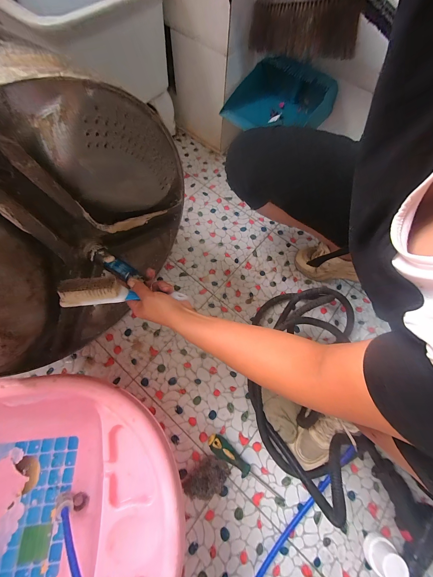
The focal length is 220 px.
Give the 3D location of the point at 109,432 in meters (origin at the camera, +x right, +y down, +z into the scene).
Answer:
(-0.167, 0.225, 0.342)

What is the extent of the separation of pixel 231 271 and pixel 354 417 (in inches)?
19.06

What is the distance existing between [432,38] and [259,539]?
0.70m

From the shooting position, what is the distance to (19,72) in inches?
7.65

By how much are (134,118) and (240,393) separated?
0.57 metres

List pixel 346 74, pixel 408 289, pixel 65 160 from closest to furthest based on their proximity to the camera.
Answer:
1. pixel 408 289
2. pixel 65 160
3. pixel 346 74

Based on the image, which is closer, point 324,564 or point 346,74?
point 324,564

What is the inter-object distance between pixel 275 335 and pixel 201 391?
31.5 cm

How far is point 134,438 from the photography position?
345 mm

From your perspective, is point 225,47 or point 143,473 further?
point 225,47

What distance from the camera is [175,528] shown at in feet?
0.99

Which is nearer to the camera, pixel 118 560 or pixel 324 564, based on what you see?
pixel 118 560

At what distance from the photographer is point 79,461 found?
0.41m

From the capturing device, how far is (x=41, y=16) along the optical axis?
405 millimetres

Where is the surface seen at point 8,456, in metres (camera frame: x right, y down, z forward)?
(-0.380, 0.306, 0.400)

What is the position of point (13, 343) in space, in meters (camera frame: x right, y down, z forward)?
(-0.296, 0.080, 0.319)

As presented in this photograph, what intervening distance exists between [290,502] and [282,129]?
76.1 cm

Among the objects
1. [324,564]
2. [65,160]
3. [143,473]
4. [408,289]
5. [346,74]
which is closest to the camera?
[408,289]

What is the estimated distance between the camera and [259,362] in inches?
11.11

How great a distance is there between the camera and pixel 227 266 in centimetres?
66.4

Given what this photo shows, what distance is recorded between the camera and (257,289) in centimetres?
64.1

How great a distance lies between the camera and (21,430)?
0.42 m

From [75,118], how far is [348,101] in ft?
2.33
